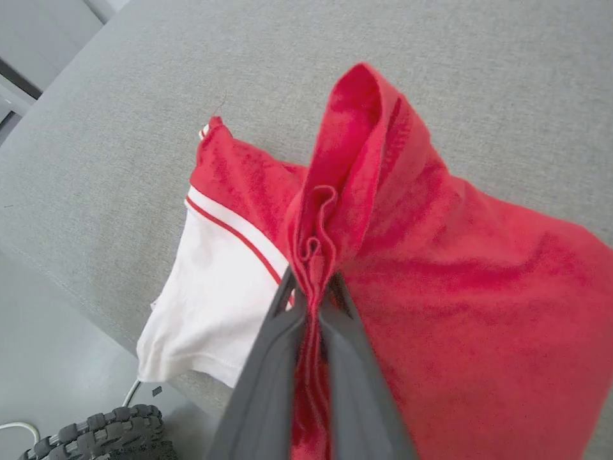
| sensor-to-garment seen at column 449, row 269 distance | 6.5 inches |
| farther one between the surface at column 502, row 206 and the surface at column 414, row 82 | the surface at column 414, row 82 |
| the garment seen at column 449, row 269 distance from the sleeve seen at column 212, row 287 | 5.9 inches |
